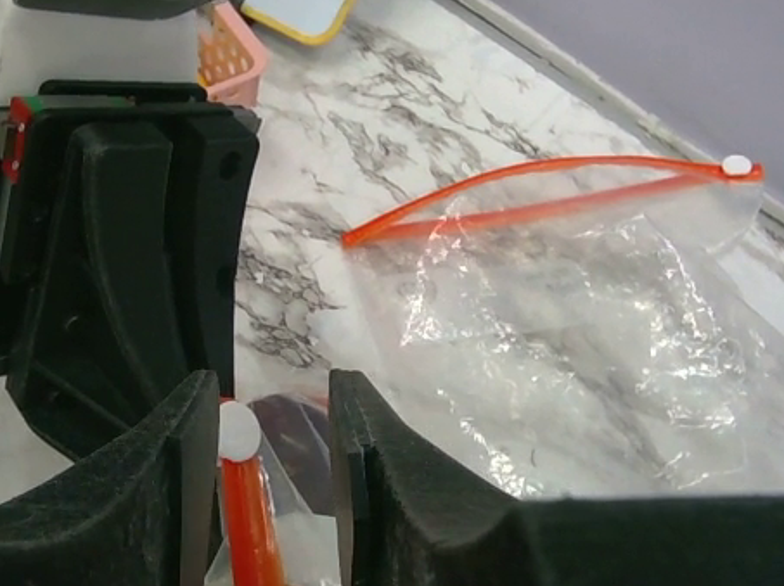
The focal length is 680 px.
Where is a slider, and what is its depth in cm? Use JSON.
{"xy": [241, 433], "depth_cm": 18.0}
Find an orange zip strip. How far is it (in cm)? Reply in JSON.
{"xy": [262, 573], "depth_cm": 16.8}
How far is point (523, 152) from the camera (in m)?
0.516
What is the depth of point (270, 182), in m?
0.478
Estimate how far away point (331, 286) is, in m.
0.445
